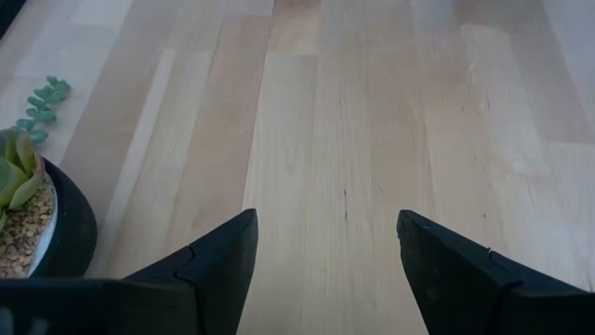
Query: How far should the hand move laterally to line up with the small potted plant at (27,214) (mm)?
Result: For the small potted plant at (27,214): 143 mm left.
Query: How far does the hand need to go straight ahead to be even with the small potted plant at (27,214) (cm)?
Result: Around 3.2 cm forward.
